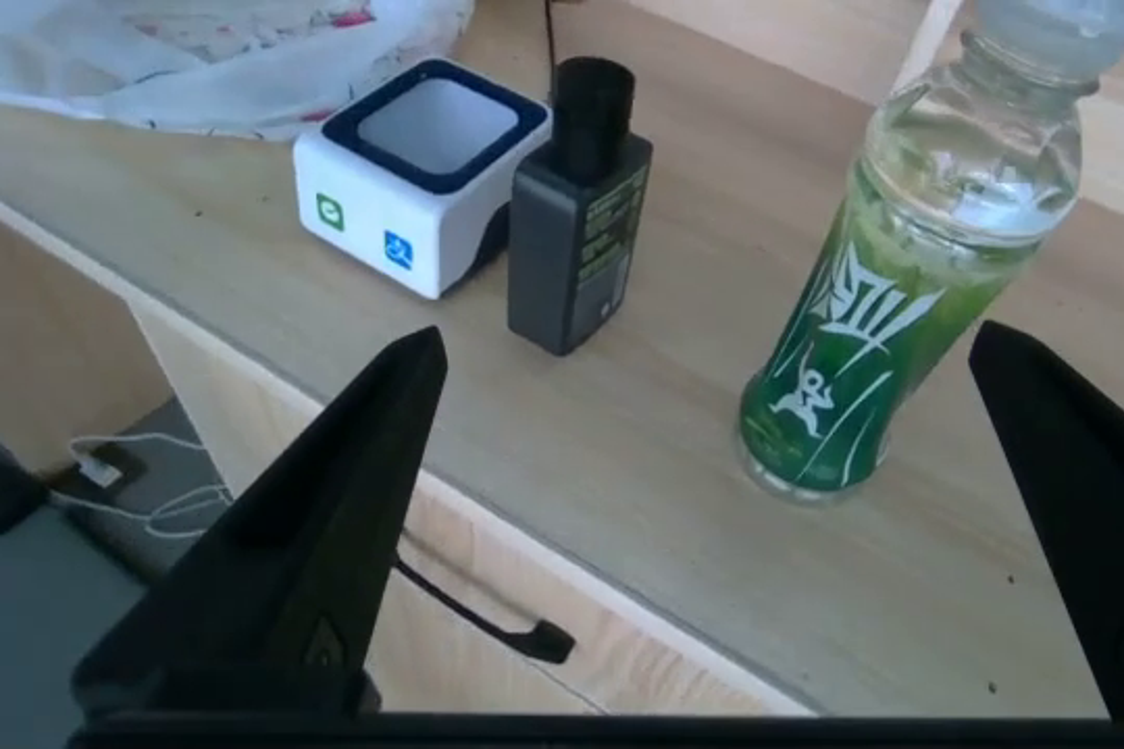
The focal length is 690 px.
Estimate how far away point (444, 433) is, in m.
0.317
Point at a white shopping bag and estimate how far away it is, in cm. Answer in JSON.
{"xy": [242, 69], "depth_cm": 41.6}
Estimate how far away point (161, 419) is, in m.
1.354
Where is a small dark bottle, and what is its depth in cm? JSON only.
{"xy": [579, 179], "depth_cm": 28.6}
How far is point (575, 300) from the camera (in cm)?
32.5
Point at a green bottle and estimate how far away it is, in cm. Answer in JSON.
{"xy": [968, 165], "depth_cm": 19.8}
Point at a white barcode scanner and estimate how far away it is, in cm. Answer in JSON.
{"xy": [409, 159], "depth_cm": 34.9}
